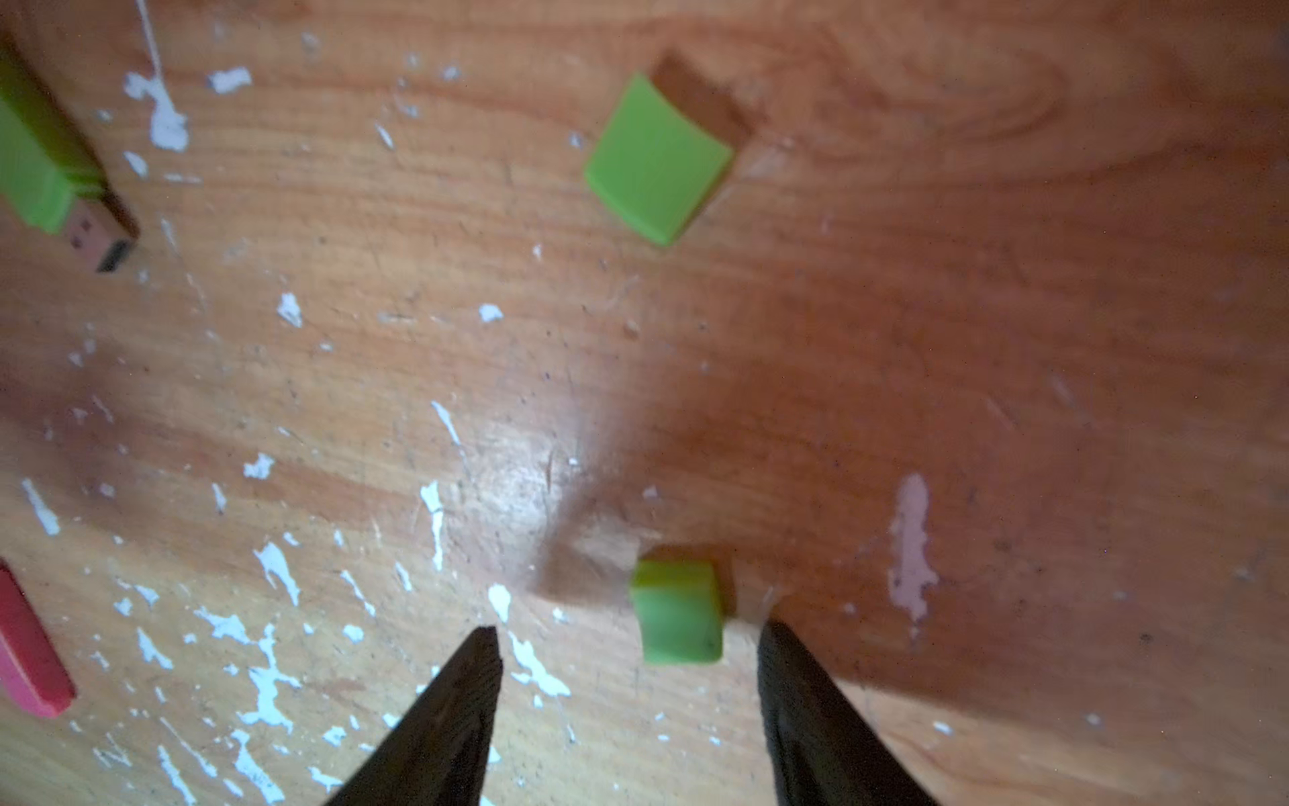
breadth of the green cover at (655, 166): 1.8 cm
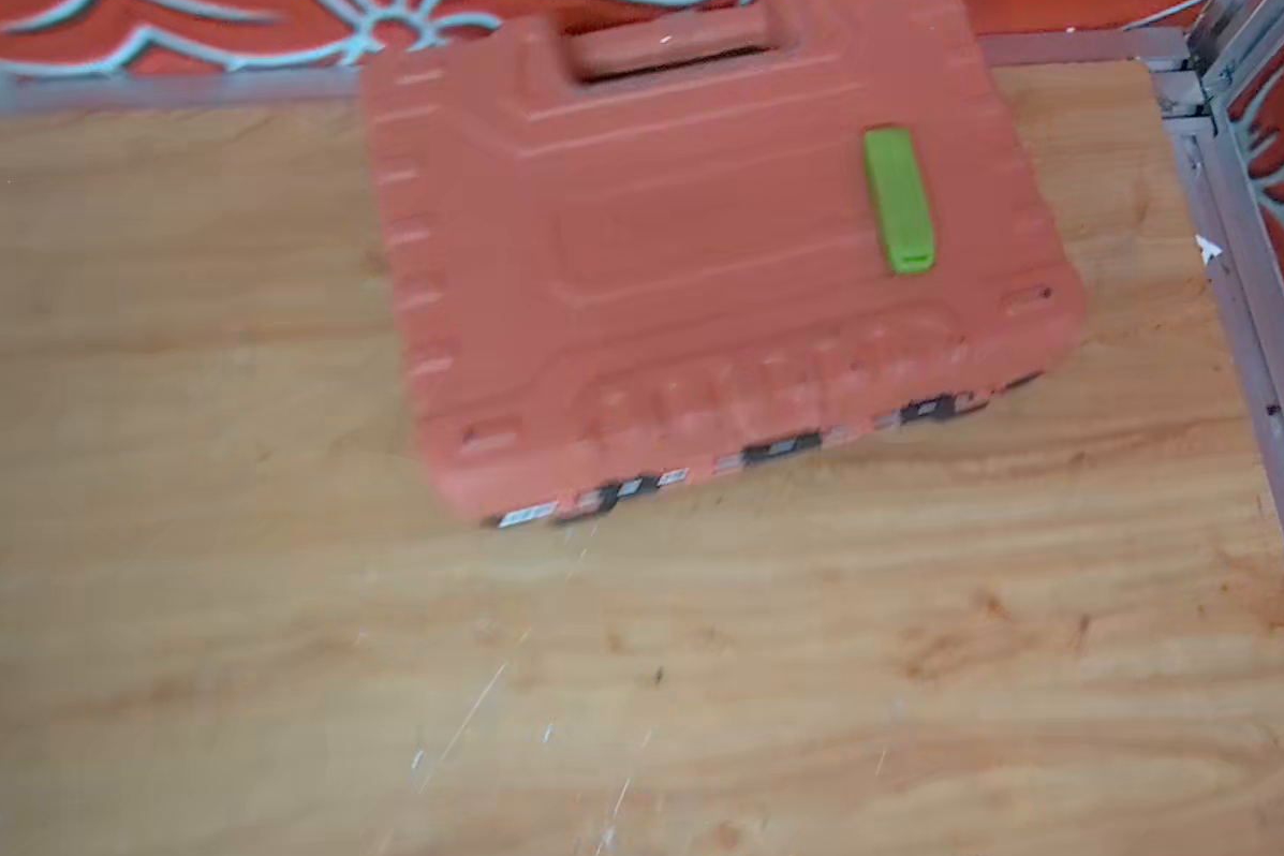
breadth of the salmon tool case: 25.9 cm
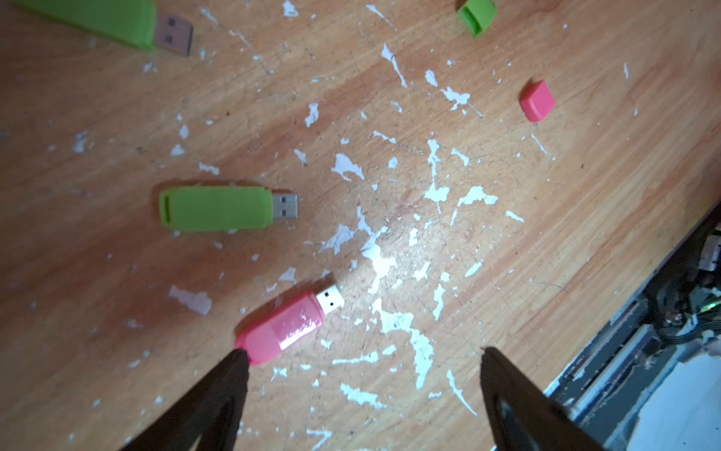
breadth of the pink cap at (537, 102): 2.0 cm
